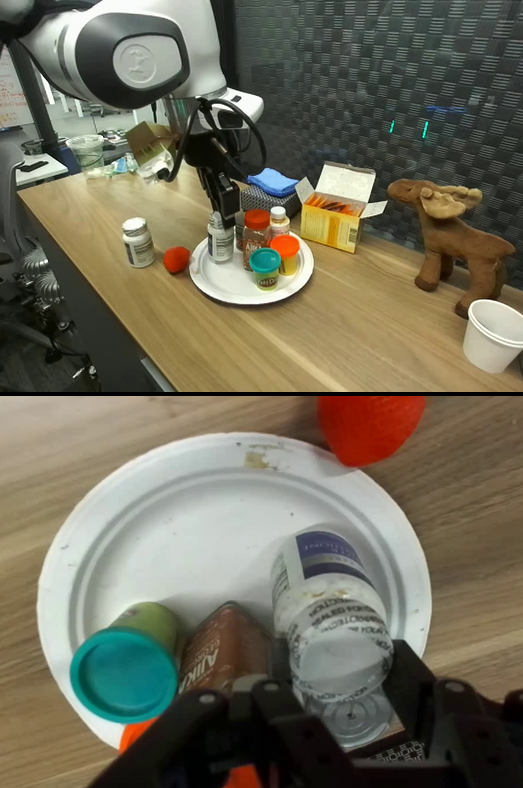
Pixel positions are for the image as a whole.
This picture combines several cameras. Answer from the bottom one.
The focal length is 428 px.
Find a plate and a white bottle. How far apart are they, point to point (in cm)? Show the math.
Plate: at (188, 536), depth: about 23.2 cm
White bottle: at (331, 611), depth: about 16.2 cm
Difference across the image: about 7.7 cm
Depth difference = 23.2 - 16.2 = 7.0 cm
Distance = sqrt(difference across the image^2 + depth difference^2) = sqrt(7.7^2 + 7.0^2) = 10.4 cm
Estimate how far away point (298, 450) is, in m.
0.199
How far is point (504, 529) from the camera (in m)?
0.243
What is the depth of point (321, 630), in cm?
15.8
